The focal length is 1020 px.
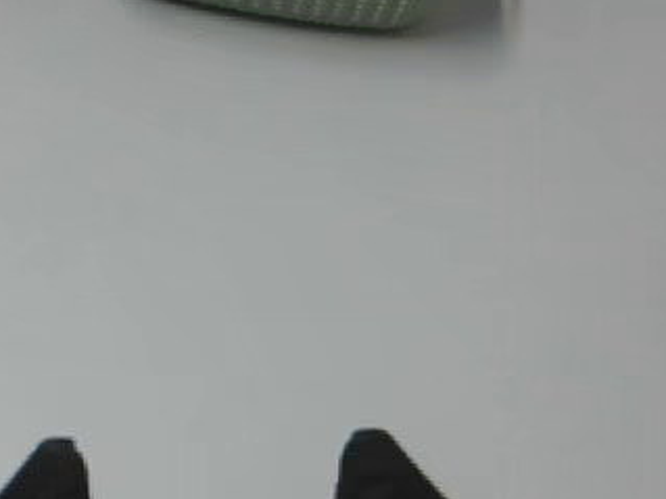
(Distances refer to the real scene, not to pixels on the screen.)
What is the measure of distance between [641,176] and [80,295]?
25.7 cm

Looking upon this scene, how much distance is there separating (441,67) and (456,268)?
0.12 m

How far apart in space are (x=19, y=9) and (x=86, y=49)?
0.136 feet

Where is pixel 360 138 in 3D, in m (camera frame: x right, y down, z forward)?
(0.012, -0.049, 0.466)

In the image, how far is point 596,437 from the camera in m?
0.39

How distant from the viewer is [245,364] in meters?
0.38

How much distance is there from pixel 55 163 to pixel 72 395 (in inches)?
4.51

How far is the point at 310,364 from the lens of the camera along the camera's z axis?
383mm

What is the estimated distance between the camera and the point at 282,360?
38.2 centimetres

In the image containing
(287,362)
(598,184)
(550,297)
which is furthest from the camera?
(598,184)

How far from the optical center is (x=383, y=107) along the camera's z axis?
481 mm

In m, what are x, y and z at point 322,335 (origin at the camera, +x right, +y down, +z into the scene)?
(-0.004, 0.033, 0.392)

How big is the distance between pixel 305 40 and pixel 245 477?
237mm

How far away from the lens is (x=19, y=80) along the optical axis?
0.45m

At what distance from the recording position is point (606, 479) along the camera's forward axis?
0.38 m

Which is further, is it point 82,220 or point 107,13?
point 107,13

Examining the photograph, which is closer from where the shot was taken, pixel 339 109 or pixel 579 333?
pixel 579 333

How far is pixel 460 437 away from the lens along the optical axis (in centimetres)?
37.5

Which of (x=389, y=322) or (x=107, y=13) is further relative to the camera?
(x=107, y=13)

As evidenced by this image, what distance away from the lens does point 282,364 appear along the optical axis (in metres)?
0.38

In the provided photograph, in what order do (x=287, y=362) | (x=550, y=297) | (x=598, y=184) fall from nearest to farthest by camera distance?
(x=287, y=362)
(x=550, y=297)
(x=598, y=184)

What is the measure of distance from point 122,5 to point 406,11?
137mm

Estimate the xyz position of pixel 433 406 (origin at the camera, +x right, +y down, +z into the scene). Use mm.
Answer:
(37, 58, 381)
